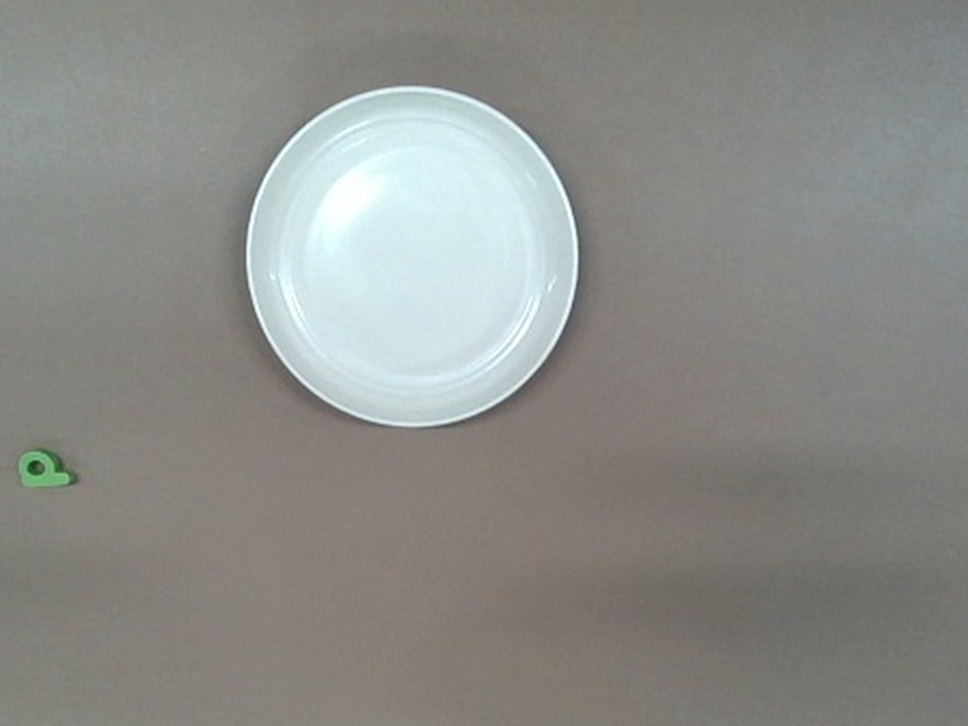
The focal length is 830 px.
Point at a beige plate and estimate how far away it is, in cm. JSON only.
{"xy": [412, 255], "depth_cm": 51.2}
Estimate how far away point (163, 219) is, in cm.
51.1
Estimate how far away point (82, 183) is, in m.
0.51
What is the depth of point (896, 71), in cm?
49.2
